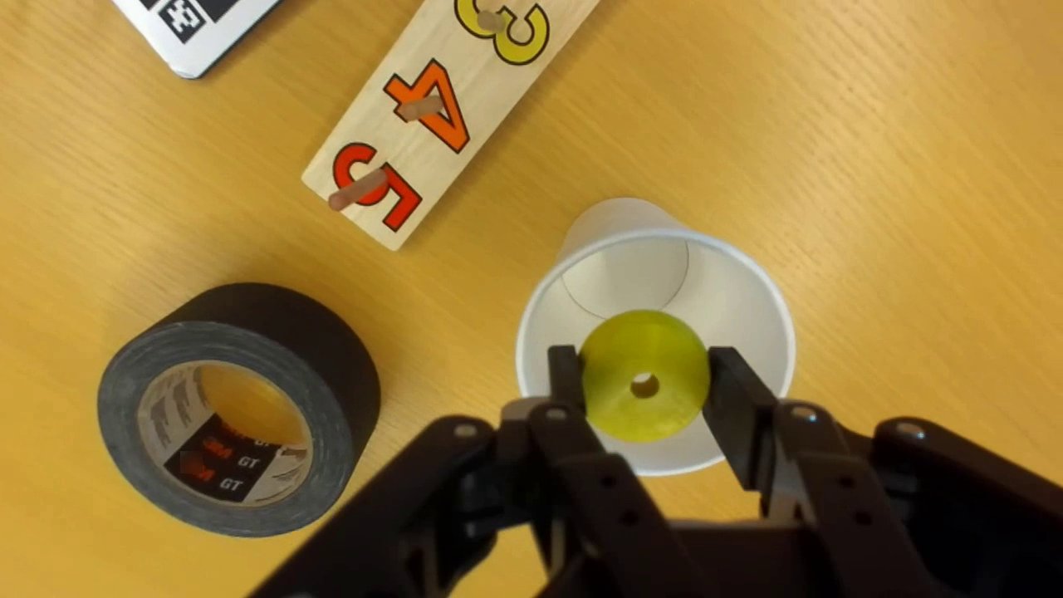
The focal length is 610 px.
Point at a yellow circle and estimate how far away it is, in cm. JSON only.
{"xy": [644, 358], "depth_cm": 16.1}
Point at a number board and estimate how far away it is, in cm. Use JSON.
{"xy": [470, 65], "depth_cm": 25.6}
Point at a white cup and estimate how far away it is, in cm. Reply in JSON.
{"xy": [636, 262], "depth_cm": 29.0}
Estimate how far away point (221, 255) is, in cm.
30.5
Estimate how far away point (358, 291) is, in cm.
30.9
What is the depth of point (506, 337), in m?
0.316
